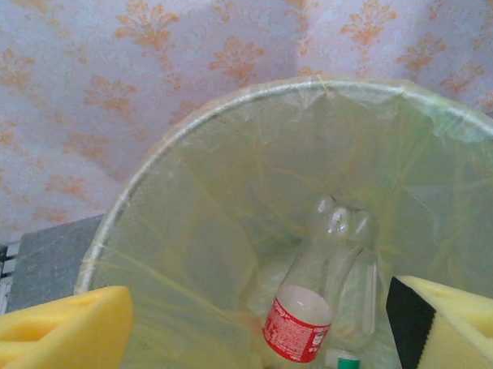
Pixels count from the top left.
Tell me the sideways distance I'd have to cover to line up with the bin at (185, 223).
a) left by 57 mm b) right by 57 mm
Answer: a
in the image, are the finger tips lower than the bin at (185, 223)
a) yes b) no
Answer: a
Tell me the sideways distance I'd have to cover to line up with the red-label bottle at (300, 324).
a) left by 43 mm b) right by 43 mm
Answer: b
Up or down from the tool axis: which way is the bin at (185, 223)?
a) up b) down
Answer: b
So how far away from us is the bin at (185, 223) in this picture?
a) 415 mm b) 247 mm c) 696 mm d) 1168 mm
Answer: b
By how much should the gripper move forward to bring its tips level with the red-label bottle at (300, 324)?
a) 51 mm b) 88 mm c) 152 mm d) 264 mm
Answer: c
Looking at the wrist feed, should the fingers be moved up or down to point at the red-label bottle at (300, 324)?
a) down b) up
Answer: a
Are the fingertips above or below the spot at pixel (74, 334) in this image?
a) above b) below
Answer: a
